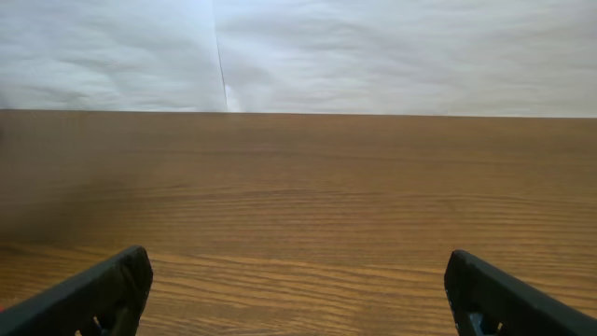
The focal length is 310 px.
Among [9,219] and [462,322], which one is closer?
[462,322]

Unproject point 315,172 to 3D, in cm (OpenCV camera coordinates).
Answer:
(2.5, 0.1, 44.7)

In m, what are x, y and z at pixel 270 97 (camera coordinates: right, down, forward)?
(-0.057, -0.150, 0.619)

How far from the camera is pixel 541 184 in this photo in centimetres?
40.7

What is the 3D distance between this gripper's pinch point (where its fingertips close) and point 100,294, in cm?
5.4

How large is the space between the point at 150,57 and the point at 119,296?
632 mm

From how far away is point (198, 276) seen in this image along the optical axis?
29.8cm

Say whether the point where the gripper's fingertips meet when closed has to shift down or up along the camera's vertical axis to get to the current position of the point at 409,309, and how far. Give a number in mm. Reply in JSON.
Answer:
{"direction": "down", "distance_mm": 91}

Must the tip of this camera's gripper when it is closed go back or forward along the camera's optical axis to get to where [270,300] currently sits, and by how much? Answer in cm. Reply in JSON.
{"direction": "forward", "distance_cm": 17.6}

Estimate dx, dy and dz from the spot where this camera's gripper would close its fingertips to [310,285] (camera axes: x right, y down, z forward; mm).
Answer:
(10, 78, 188)

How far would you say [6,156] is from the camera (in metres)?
0.514

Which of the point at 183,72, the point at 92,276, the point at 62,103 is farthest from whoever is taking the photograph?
the point at 62,103

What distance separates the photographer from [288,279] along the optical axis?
11.52 inches

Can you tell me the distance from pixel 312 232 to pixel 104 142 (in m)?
0.436

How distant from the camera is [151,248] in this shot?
33.0cm

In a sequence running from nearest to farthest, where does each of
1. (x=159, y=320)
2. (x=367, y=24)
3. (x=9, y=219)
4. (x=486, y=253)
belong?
(x=159, y=320) → (x=486, y=253) → (x=9, y=219) → (x=367, y=24)

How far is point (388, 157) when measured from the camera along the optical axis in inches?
18.76

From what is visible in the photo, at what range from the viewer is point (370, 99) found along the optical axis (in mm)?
598

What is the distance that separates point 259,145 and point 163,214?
200 mm

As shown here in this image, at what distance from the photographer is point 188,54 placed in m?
0.589

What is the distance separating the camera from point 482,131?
1.768ft

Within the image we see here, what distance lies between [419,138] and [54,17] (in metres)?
0.721

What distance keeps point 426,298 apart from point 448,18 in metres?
0.458

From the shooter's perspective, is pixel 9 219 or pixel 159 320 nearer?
pixel 159 320

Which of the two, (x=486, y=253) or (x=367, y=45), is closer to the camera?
(x=486, y=253)

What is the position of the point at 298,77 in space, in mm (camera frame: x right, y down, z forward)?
(-2, -181, 589)

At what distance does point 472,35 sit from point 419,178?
28.8 cm
